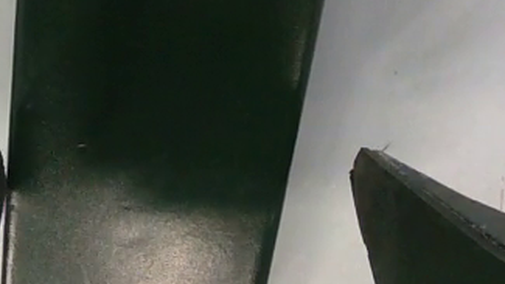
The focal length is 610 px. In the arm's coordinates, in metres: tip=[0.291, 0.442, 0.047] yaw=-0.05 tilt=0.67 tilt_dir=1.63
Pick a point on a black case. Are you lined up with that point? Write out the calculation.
Black case: pixel (176, 25)
Going straight down, the gripper lands at: (176, 160)
Gap right in the image: about 0.000 m
Gap up in the image: about 0.034 m
Image right, in the arm's axes = (cos(yaw), sin(yaw)) = (cos(-0.05), sin(-0.05)) = (0.999, -0.050)
Image up, in the arm's axes = (-sin(yaw), cos(yaw)) = (0.050, 0.999)
Move = gap right * image right + gap up * image up = 0.000 * (0.999, -0.050) + 0.034 * (0.050, 0.999) = (0.002, 0.034) m
Goal = tip + move = (0.291, 0.442) + (0.002, 0.034) = (0.293, 0.476) m
Length of the move = sqrt(0.002^2 + 0.034^2) = 0.034 m
Lined up (within 0.02 m)? 0.034 >= 0.02, so no
